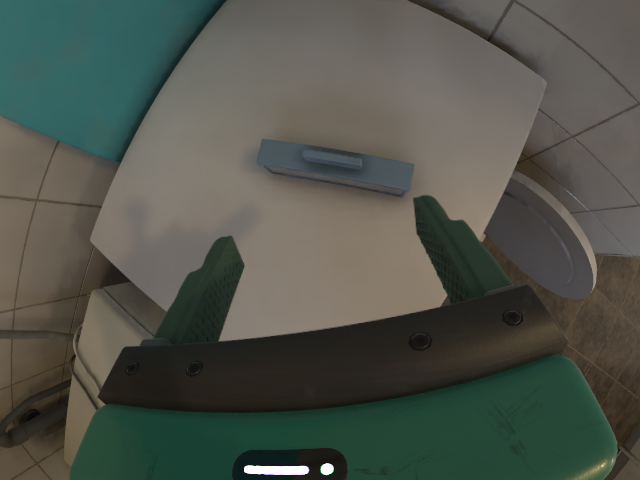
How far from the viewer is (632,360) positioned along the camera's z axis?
1013 millimetres

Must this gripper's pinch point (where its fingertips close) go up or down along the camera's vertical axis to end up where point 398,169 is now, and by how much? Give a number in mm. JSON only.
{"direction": "up", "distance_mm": 70}

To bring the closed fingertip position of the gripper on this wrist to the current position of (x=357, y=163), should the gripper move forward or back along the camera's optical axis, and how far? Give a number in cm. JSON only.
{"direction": "forward", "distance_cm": 13.9}

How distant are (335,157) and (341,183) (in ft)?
0.241

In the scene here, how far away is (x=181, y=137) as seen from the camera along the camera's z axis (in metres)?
0.402

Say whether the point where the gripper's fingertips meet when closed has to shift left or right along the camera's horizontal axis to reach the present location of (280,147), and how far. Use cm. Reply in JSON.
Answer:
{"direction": "left", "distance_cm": 4.5}

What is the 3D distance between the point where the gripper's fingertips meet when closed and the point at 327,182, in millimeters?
227

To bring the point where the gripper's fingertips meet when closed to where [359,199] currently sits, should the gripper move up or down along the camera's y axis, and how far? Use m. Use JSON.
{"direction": "up", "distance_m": 0.046}

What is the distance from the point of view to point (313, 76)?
37.5 centimetres

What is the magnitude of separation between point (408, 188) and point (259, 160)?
16.3 centimetres

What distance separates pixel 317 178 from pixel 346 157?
0.256 feet

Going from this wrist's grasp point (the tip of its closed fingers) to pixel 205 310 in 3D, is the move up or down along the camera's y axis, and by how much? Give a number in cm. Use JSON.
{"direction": "down", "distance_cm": 3.0}

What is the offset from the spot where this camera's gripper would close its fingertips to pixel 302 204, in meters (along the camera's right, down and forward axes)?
(-0.024, -0.041, 0.226)

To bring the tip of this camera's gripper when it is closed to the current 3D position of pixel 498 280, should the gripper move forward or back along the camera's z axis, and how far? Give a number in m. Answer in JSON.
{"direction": "back", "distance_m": 0.072}

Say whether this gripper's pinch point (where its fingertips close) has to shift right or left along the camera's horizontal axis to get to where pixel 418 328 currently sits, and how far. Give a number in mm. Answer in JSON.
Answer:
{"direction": "right", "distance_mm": 18}

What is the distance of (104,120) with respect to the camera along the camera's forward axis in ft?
1.174

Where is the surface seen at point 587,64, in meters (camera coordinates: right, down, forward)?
(0.395, -0.259, 0.277)

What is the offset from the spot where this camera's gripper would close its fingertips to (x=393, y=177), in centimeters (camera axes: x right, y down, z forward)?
(7.4, -6.1, 15.6)

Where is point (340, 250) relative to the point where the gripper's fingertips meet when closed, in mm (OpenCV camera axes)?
(23, 16, 221)

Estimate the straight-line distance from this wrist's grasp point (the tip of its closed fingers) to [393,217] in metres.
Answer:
0.230
